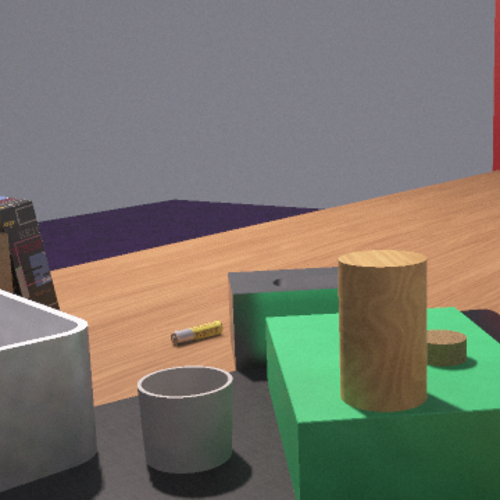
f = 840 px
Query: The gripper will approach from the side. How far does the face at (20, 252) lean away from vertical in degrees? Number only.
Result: 0
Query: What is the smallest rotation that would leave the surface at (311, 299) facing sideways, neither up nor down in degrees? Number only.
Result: 0
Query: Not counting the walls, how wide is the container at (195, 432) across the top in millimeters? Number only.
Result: 46
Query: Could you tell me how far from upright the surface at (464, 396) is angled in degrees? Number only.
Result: 90
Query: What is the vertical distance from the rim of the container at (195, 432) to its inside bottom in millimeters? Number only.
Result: 32
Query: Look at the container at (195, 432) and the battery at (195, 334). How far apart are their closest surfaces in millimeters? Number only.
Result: 177
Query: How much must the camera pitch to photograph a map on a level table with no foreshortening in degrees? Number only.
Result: 80
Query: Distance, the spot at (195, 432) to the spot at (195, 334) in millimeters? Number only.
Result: 234
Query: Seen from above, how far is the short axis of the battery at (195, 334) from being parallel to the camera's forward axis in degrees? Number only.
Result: 40
